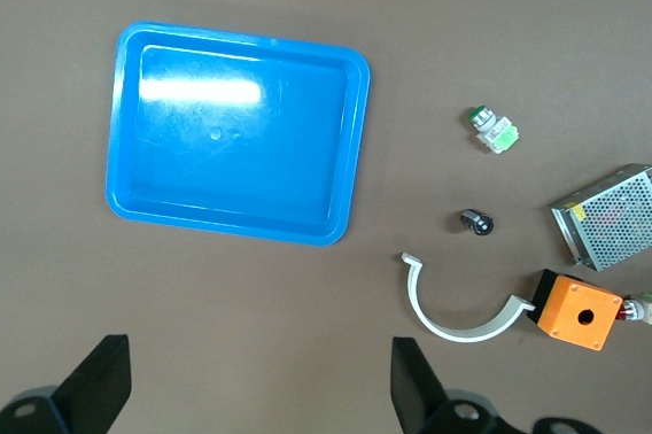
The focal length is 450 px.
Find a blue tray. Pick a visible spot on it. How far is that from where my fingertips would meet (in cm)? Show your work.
Where the fingertips would meet: at (260, 362), depth ≈ 16.4 cm
Blue tray: at (234, 138), depth ≈ 61.8 cm
Ahead = object depth - fingertip depth = 61.8 - 16.4 = 45.4 cm
Right of the fingertips ≈ -6.4 cm
Down from the fingertips ≈ -14.0 cm
Straight-line distance = √(ahead² + right² + down²) = √(45.4² + (-6.4)² + (-14.0)²) = 47.9 cm
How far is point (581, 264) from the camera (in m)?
0.63
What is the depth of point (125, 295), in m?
0.65
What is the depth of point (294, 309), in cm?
65.2
